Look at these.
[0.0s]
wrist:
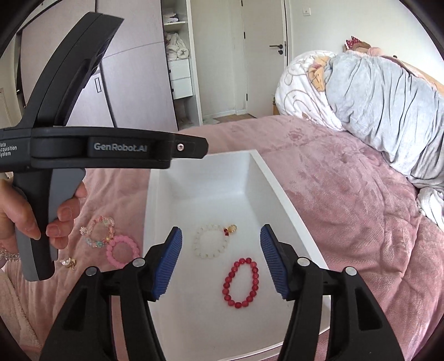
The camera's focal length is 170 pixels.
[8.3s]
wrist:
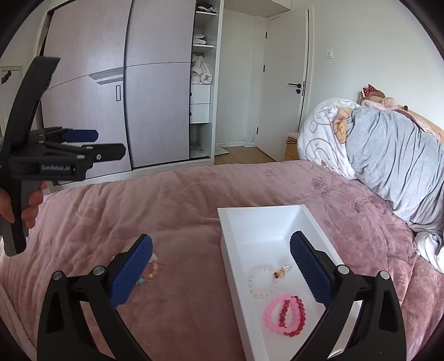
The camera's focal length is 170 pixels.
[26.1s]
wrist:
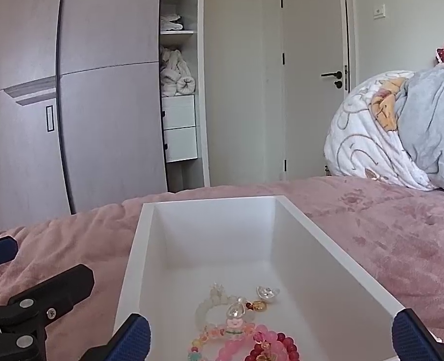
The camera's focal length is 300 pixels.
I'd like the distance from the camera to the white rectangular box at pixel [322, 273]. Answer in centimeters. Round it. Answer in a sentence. It's 25cm away.
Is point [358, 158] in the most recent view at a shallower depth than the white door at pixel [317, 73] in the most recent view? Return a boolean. true
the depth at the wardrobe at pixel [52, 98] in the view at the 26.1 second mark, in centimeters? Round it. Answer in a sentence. The camera is 144cm from the wardrobe at pixel [52, 98] in the view at the 26.1 second mark.
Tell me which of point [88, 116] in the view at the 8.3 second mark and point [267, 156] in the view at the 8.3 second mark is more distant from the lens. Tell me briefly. point [267, 156] in the view at the 8.3 second mark
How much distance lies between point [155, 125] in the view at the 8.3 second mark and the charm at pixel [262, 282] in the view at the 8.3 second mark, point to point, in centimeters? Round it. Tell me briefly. Roughly 152cm in a straight line.
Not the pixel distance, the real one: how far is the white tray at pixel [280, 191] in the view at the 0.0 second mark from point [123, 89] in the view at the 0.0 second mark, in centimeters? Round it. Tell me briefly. Around 158cm, point to point.
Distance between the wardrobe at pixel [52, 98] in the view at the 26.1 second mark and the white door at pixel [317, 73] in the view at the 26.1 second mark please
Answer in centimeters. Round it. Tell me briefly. Estimated: 174cm.
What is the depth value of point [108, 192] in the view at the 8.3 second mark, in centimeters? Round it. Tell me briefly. 41cm.
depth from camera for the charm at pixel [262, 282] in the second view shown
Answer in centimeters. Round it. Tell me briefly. Depth: 27cm.
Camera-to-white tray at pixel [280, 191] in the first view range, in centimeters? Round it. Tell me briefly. 22cm, roughly.
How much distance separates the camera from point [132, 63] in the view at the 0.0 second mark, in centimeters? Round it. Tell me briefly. Depth: 105cm.
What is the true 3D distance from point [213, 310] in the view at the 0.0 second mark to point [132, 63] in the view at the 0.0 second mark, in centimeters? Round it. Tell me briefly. Estimated: 168cm.
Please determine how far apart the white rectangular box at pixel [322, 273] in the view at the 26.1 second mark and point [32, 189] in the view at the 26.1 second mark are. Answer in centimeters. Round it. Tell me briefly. About 170cm apart.
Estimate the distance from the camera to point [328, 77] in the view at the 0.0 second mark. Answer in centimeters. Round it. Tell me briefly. Around 48cm.
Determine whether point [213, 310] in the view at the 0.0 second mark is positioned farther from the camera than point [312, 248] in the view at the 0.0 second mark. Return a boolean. true
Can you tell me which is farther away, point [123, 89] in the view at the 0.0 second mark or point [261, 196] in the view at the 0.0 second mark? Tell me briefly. Point [123, 89] in the view at the 0.0 second mark.
